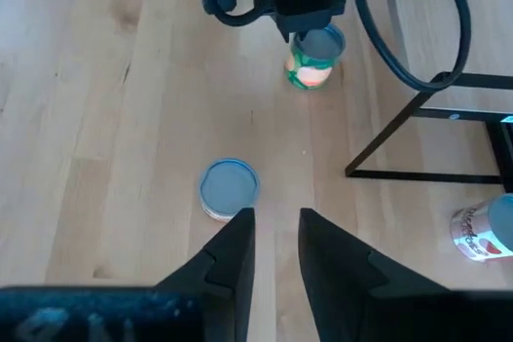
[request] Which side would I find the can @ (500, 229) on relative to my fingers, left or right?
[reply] right
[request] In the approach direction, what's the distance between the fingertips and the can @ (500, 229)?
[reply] 175 mm
